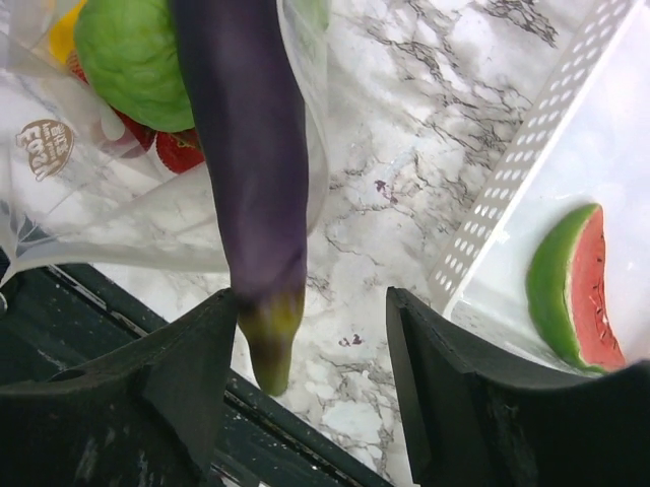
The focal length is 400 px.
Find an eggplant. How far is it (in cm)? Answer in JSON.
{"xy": [247, 101], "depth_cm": 14.9}
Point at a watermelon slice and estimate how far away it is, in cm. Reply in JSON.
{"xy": [565, 279], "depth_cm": 29.7}
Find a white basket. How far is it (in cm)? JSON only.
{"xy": [470, 271], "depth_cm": 25.2}
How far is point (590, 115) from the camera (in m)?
0.31
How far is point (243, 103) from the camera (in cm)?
14.9
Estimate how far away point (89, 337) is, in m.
0.35
